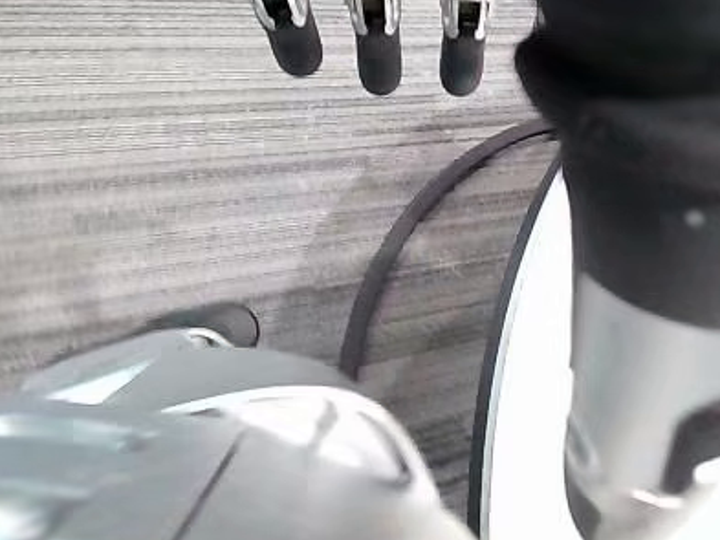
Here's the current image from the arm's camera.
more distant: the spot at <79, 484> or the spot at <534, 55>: the spot at <79, 484>
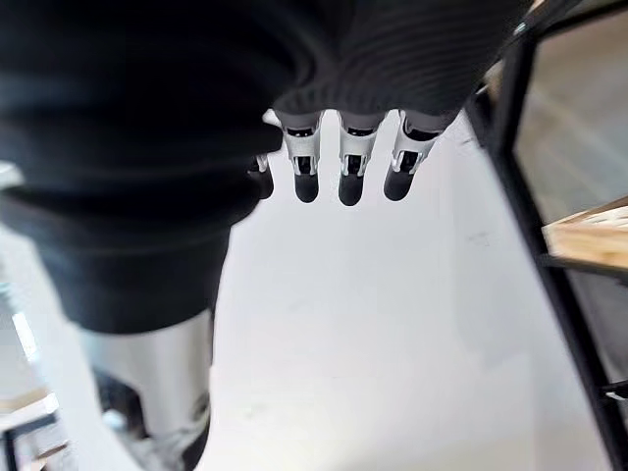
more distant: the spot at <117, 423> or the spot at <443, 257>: the spot at <443, 257>
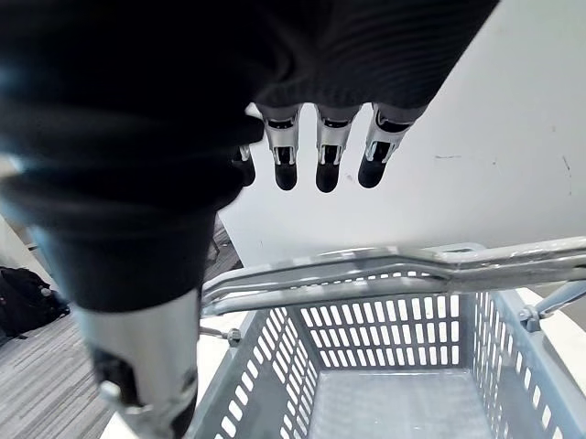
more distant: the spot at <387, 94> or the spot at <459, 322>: the spot at <459, 322>
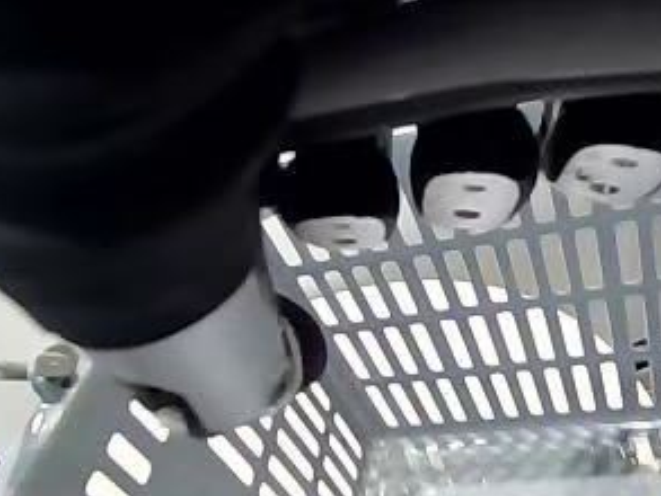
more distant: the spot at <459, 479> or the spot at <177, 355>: the spot at <459, 479>
